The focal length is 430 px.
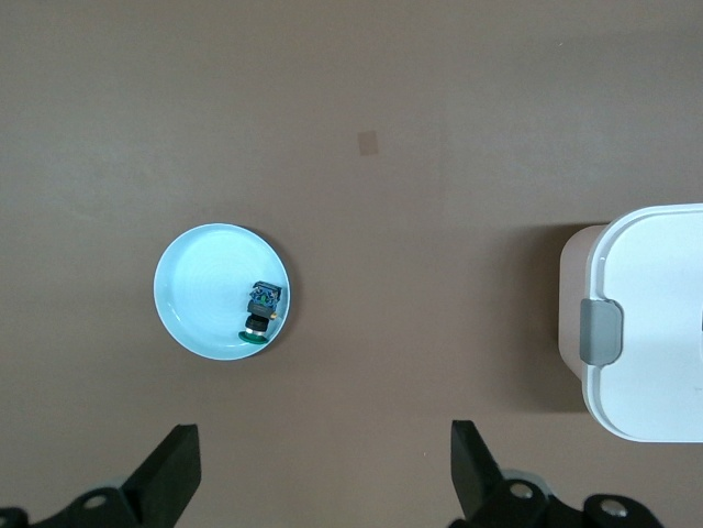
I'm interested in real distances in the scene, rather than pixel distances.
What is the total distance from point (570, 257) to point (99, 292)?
0.619 m

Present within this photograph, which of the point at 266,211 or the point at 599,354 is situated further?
the point at 266,211

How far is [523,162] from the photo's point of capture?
0.539 metres

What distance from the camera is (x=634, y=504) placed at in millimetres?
95

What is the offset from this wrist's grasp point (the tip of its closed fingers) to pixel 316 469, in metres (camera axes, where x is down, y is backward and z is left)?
(0.224, -0.442, 0.044)

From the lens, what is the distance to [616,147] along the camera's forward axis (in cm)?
53.1

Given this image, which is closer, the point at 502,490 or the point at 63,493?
the point at 502,490

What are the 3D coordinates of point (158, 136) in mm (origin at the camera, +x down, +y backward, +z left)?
(-175, -561, 260)

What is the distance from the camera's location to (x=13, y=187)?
58.0cm

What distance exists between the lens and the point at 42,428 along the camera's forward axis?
623 mm

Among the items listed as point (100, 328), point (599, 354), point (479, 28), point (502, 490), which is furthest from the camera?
point (100, 328)

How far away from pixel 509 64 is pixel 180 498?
56.7 cm

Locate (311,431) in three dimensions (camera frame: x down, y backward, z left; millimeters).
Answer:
(230, -600, 62)

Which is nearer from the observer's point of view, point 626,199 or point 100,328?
point 626,199

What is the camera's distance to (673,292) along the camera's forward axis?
1.320 feet

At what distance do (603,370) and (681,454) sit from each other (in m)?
0.294

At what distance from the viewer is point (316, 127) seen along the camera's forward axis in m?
0.548

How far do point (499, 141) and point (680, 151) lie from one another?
224 mm

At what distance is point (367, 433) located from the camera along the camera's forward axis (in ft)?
1.953

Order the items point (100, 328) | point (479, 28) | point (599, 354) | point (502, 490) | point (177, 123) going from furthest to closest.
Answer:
point (100, 328)
point (177, 123)
point (479, 28)
point (599, 354)
point (502, 490)

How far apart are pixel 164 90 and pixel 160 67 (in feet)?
0.096

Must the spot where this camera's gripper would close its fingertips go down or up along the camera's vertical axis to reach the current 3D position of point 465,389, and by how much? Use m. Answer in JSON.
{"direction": "down", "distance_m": 0.103}

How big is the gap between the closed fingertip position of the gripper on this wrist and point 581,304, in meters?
0.354

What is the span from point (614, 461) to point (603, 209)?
13.57 inches

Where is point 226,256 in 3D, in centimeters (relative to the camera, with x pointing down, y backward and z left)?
(-1.6, -57.4, 17.3)

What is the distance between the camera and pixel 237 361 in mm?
594

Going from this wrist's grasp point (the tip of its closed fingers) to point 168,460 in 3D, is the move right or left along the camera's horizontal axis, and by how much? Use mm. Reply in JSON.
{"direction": "left", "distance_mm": 45}
